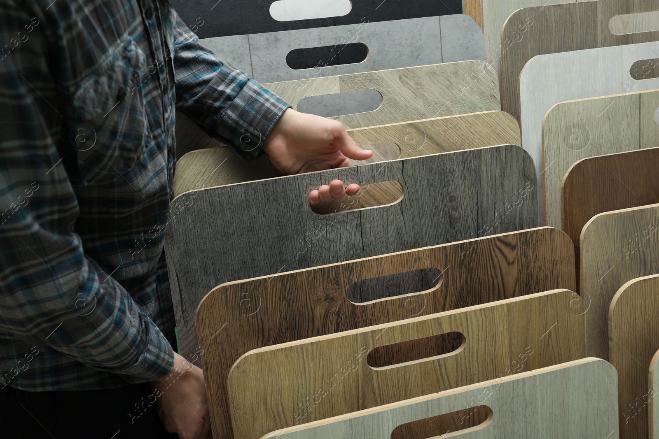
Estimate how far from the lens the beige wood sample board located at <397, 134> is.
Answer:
0.805 m
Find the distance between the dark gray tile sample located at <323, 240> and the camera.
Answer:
0.740 m
